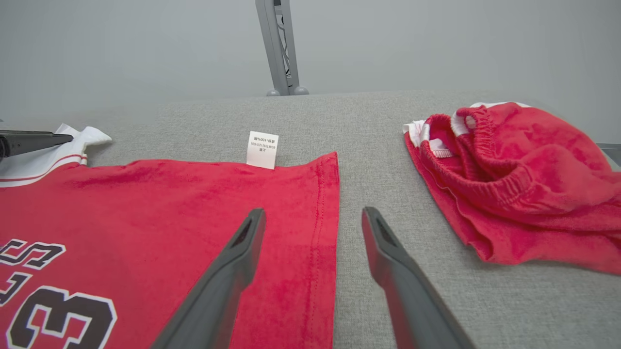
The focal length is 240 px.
**Question:** Depth of the grey post at (281, 48) from the viewer, in centimetres?
**Answer:** About 54.9cm.

**Question:** Determine whether point (89, 300) is located at a distance greater than 26cm from the camera. (yes/no)
**Answer:** No.

**Question:** Point (163, 265) is how far from the camera, in centimetres?
**Answer:** About 16.7cm.

